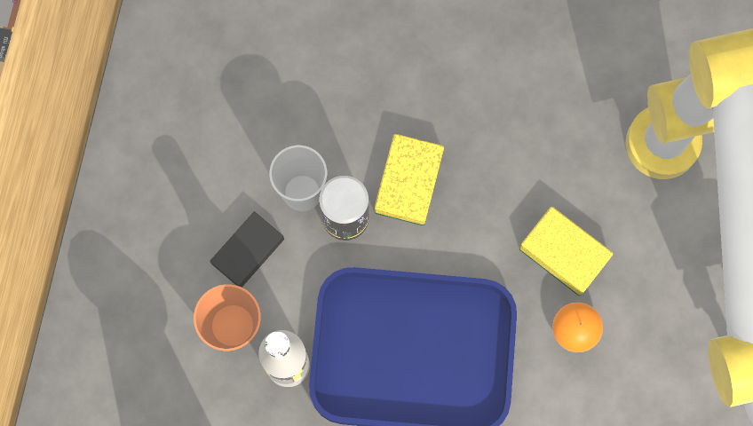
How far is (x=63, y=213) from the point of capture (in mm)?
2065

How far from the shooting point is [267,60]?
2.096 m

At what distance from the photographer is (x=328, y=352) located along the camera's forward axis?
2000 millimetres

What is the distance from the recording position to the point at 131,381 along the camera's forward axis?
1.995 m

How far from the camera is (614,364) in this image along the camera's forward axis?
200.0cm

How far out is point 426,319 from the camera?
6.597 feet

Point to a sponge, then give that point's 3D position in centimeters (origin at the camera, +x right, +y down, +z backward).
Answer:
(566,251), at (26.2, 5.3, -199.6)

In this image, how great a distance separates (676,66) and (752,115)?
1.577 feet

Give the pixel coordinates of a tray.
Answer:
(412, 350)

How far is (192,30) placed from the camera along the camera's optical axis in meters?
2.106

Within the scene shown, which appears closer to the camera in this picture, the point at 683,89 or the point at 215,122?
the point at 683,89

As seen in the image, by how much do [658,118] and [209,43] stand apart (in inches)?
26.02

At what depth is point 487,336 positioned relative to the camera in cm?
200.5

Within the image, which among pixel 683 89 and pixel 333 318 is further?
pixel 333 318

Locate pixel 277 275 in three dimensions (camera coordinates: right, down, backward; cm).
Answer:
(-13.9, 8.8, -202.7)

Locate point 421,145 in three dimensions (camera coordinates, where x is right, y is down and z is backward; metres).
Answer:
(0.063, -0.095, -2.035)

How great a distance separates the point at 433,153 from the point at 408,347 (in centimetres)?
27.4

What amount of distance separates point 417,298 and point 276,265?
0.204 metres

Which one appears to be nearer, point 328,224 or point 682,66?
point 328,224
